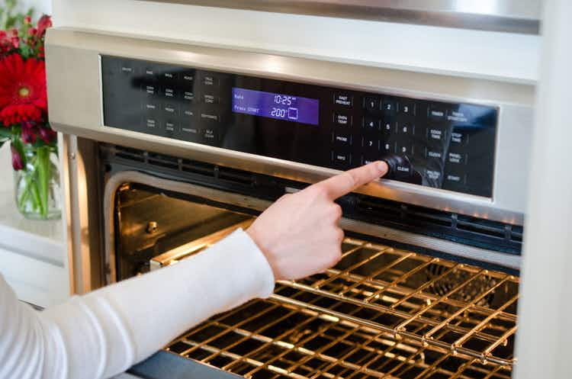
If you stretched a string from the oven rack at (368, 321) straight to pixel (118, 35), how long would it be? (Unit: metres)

about 0.51 meters

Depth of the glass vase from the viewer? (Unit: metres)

about 2.34 meters

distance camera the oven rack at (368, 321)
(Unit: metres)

about 1.77 meters

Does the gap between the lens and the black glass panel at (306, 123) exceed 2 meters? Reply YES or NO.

NO

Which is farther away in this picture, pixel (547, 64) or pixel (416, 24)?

pixel (416, 24)

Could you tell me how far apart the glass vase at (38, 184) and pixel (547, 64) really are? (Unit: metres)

about 1.31 meters

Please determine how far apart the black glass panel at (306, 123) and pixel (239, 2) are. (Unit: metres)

about 0.18 meters

